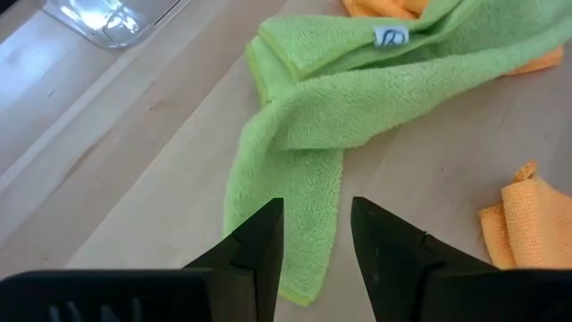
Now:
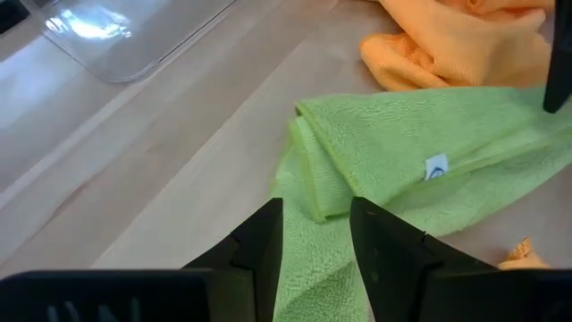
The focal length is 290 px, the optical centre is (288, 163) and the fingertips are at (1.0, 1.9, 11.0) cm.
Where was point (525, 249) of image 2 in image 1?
[529, 171]
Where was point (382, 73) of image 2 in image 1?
[354, 5]
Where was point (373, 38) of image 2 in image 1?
out of view
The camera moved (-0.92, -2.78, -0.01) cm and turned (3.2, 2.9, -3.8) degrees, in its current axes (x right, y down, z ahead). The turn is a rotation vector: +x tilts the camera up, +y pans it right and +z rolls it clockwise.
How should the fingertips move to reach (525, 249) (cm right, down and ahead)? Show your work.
Match in image 1: (529, 171)
Lens distortion: small
Corrected for the turn = (529, 171) rotated by (-3.2, -2.9, 3.8) degrees = (505, 202)
Parallax in y = 202 - 249 = -47 px
Pixels from centre = 202 - 163 = 39 px
Depth = (focal length * move down - pixels from centre * move ahead) / parallax = (290 * (-2.78) - 39 * (-0.01)) / (-47) = (-806.2 - (-0.39)) / (-47) = -805.81 / (-47) = 17.1 cm
Right of the camera = (x - centre x) * depth / focal length = (525 - 288) * 17.1 / 290 = 14.0 cm
Down from the camera = (y - centre y) * depth / focal length = (249 - 163) * 17.1 / 290 = 5.1 cm
From the fingertips = (right, down, depth) - fingertips = (14.0, 5.1, 17.1) - (1.0, 1.9, 11.0) = (13.0, 3.2, 6.1) cm
Is that point where the fingertips would close? no
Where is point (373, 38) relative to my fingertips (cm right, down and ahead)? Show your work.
Match in image 1: out of view, so can't triangulate
Depth by eye ~ 25.1 cm
Right of the camera ~ 7.4 cm
Down from the camera ~ -11.0 cm
From the fingertips = (right, down, depth) - fingertips = (7.4, -11.0, 25.1) - (1.0, 1.9, 11.0) = (6.4, -12.9, 14.1) cm
Is that point where the fingertips would close? no
